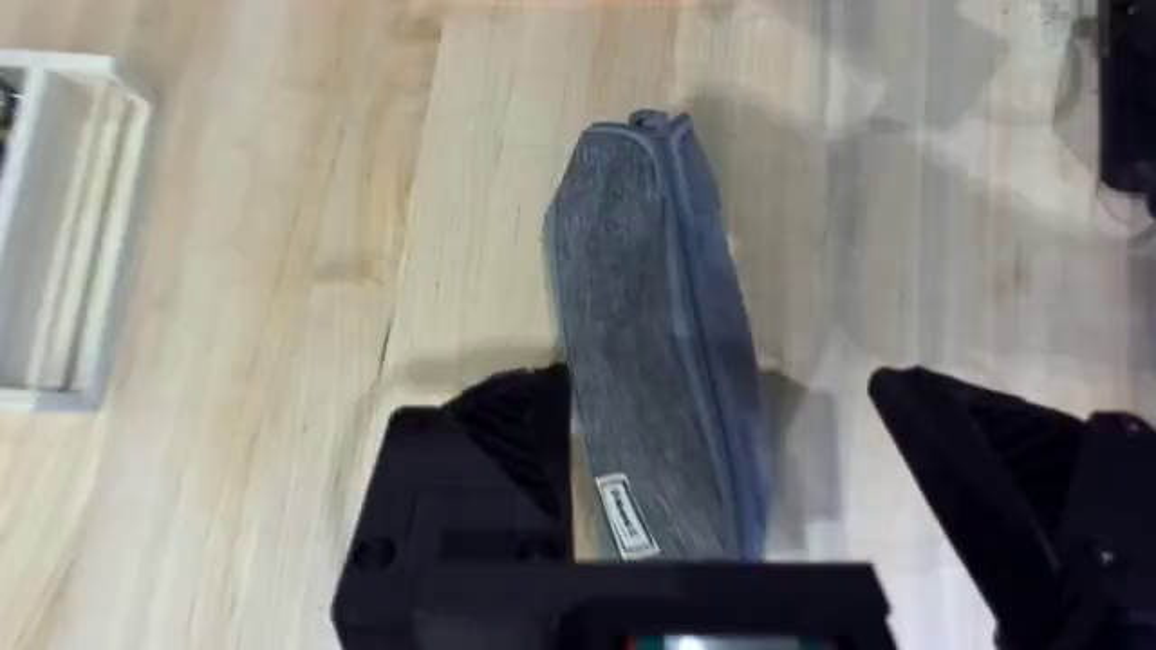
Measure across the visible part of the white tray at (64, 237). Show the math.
Actual span ~ 18.1 cm
Opposite edges: (75, 55), (75, 405)
Apparent span = 405 - 55 = 350 px
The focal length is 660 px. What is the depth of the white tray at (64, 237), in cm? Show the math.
Distance = focal length * actual span / apparent span = 660 * 18.1 / 350 = 34.1 cm
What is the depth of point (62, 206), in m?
0.35
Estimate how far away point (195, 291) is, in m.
0.36
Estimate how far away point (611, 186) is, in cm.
30.5
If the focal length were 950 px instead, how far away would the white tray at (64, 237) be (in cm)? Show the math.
Distance = focal length * actual span / apparent span = 950 * 18.1 / 350 = 49.1 cm
